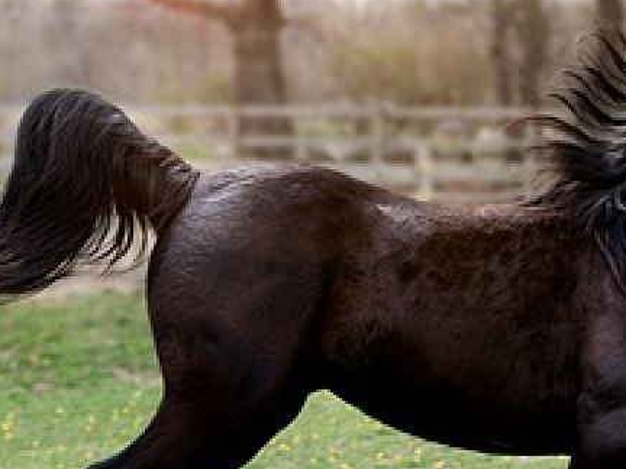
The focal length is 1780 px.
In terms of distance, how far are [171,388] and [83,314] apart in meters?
10.7

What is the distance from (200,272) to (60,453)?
21.1ft

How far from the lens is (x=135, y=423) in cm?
1266

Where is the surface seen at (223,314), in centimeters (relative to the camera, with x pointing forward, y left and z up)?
(549, 27, -25)

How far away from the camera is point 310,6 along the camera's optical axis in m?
37.1

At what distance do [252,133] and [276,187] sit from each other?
68.5 feet

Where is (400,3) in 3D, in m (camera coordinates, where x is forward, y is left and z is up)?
(36.33, -1.79, 4.70)

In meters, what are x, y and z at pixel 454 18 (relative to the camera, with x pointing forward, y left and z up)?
(35.23, -2.80, 4.29)

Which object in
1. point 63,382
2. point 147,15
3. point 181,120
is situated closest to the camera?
point 63,382

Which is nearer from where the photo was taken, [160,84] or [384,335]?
[384,335]

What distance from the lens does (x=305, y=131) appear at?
98.1 ft

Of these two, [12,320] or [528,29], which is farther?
[528,29]

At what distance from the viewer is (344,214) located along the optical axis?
5679 millimetres

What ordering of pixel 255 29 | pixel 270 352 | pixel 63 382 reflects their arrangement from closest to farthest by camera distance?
1. pixel 270 352
2. pixel 63 382
3. pixel 255 29

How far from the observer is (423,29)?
34849 mm

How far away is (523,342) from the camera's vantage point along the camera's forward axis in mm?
5590

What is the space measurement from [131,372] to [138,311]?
1.84 meters

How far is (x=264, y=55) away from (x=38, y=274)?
21.5m

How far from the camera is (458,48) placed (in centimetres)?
3464

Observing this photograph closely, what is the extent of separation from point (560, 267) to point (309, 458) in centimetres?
570

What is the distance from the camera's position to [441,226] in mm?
5742

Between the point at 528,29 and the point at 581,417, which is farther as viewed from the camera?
the point at 528,29

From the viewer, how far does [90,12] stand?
1695 inches
